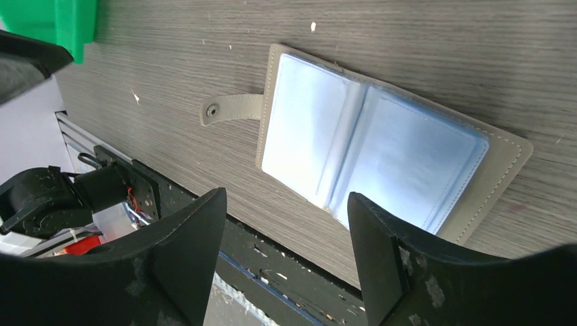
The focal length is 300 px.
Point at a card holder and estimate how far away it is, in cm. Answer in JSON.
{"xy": [450, 168], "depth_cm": 14.3}
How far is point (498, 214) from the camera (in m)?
0.153
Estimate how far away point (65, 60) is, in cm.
22.4
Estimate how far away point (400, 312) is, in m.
0.079
